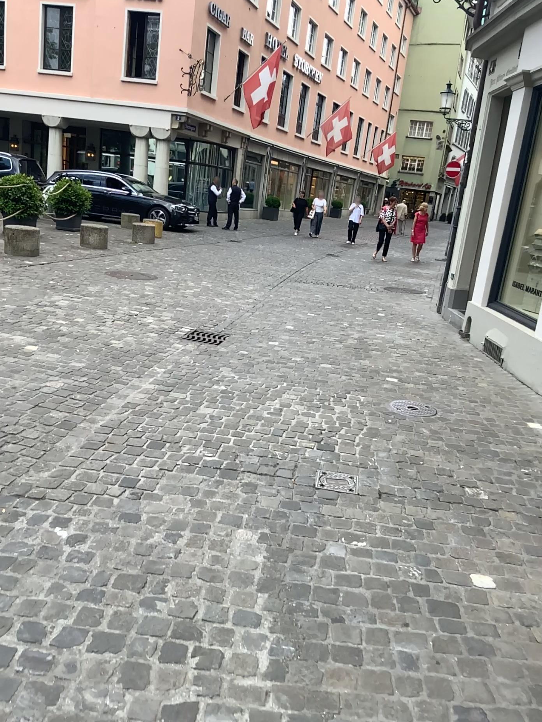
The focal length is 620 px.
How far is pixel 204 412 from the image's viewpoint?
153 inches

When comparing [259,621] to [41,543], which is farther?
[41,543]

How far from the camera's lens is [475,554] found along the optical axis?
2533mm

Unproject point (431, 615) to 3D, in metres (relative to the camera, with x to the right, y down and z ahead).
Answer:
(0.55, 0.87, 2.12)

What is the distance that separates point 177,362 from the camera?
4.93m

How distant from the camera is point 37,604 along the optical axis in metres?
1.97

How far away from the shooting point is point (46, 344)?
4.90 m

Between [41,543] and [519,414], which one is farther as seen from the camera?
[519,414]

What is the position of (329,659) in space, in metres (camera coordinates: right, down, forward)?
(0.18, 0.90, 1.87)

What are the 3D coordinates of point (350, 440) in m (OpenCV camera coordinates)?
(0.47, 0.47, 3.66)

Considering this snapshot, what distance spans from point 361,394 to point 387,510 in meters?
1.81

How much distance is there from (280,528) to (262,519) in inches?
3.8

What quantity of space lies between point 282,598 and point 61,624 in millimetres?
720

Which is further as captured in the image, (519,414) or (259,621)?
(519,414)

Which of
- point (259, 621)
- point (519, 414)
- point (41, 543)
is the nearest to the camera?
point (259, 621)

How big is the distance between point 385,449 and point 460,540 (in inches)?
38.7

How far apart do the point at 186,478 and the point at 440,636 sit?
1.38 metres

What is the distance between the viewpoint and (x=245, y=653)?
1854 mm

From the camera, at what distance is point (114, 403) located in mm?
3868

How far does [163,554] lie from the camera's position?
7.57 ft

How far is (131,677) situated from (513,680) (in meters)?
1.12

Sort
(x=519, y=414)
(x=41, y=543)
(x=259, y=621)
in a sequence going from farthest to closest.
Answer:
(x=519, y=414) > (x=41, y=543) > (x=259, y=621)

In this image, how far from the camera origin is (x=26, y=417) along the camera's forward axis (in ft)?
11.3
